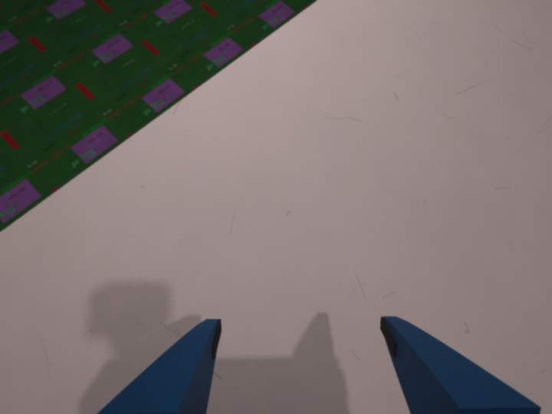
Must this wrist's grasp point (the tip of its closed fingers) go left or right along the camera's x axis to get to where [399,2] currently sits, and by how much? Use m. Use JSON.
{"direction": "right", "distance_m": 0.105}

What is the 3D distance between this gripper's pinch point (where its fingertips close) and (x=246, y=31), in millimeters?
1476

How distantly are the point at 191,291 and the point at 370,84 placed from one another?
8.72 inches

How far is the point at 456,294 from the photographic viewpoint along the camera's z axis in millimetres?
262

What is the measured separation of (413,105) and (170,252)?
0.744 ft

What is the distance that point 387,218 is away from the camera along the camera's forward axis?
280mm

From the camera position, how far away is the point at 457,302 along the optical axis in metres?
0.260

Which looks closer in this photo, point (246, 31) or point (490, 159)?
point (490, 159)

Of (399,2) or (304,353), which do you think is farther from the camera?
(399,2)

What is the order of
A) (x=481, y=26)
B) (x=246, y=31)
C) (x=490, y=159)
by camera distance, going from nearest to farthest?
(x=490, y=159) < (x=481, y=26) < (x=246, y=31)

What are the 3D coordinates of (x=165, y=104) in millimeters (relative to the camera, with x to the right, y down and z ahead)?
(-378, -349, 1310)

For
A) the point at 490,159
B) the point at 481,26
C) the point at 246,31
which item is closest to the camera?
the point at 490,159

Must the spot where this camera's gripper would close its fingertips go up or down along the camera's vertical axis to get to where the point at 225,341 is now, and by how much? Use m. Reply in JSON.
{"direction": "down", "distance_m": 0.032}

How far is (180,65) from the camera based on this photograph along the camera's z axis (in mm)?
1376

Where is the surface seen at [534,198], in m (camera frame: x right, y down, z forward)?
(0.197, -0.006, 0.293)

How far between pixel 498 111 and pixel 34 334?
15.01 inches

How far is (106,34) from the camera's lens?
1.410 meters

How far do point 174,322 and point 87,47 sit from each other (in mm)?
1447

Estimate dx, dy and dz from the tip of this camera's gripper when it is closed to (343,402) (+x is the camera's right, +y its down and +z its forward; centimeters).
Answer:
(2.9, 6.6, 6.0)

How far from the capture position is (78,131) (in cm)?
125.1

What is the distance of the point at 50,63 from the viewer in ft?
4.419

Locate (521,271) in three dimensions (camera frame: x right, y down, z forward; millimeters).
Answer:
(173, 46, 271)

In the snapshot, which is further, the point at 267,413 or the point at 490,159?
the point at 490,159

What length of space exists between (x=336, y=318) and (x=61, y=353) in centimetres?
17.2

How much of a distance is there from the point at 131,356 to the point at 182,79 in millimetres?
1266

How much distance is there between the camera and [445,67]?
33.7 cm

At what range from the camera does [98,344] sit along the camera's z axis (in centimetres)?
23.7
